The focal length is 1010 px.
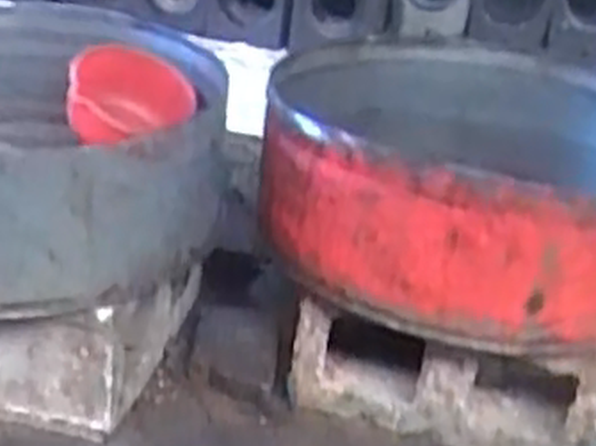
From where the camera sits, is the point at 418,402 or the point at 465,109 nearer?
the point at 418,402

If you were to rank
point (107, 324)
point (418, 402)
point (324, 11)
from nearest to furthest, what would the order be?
point (107, 324)
point (418, 402)
point (324, 11)

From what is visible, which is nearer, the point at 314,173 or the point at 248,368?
the point at 314,173

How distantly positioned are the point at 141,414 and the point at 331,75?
1.870 feet

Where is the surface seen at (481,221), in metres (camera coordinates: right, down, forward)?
(0.186, -0.002, 1.039)

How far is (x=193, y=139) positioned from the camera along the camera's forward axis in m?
1.103

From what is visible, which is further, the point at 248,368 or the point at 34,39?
the point at 34,39

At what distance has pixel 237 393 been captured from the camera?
48.74 inches

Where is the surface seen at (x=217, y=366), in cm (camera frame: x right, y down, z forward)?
(-10.1, 18.1, 125.6)

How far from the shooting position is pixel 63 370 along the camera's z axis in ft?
3.751

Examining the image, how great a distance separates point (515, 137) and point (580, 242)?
0.404 m

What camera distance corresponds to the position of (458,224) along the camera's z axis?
1.052m

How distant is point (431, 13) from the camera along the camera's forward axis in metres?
2.805

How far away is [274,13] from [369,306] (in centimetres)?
166.7

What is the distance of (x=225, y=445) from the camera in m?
1.195

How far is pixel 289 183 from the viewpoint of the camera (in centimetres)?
114.1

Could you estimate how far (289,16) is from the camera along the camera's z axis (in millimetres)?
2648

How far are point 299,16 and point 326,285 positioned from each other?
1.709m

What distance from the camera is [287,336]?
4.065 ft

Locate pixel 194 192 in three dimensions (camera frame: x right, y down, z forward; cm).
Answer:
(-12.0, -3.5, 116.2)

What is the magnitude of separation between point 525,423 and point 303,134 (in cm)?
45.2

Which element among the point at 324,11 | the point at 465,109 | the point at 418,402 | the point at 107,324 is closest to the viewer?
the point at 107,324

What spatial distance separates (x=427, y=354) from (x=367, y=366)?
12.0cm
